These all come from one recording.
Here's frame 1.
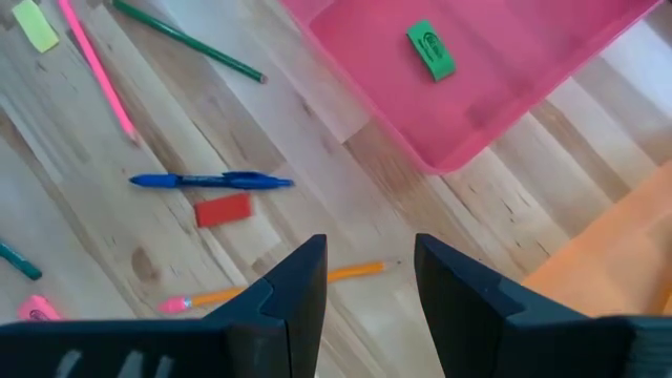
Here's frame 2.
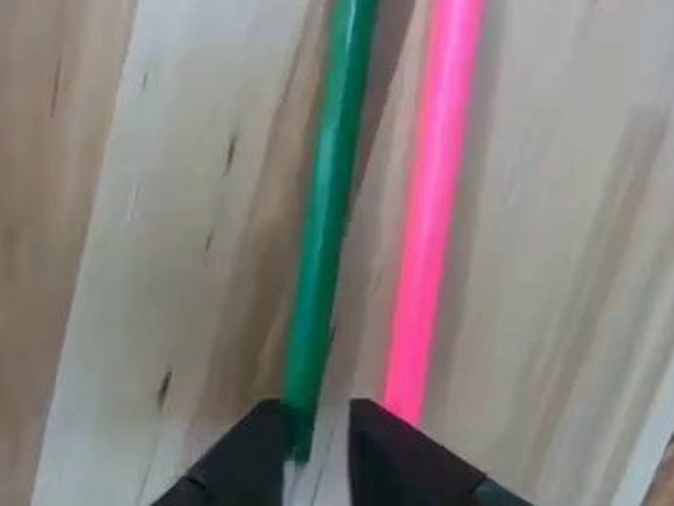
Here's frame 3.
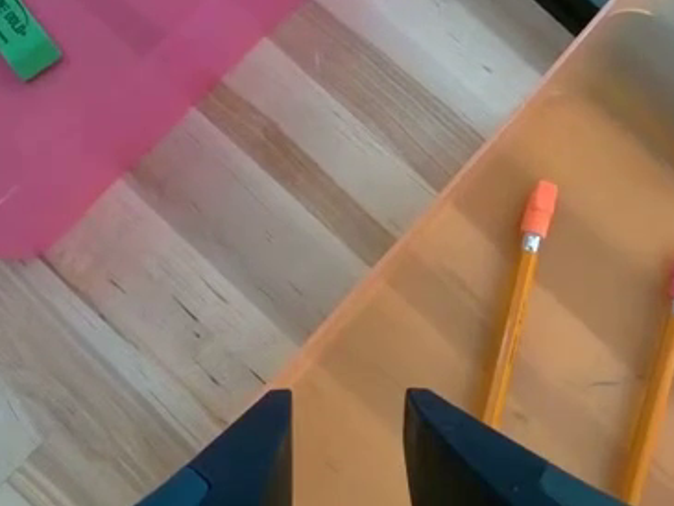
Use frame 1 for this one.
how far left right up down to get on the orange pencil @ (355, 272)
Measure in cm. Adjust 0.1cm to the left and 10.2cm down.
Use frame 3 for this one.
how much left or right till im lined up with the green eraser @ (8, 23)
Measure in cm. Roughly 13.0cm to the left.
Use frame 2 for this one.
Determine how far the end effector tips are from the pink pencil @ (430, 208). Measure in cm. Approximately 4.4cm.
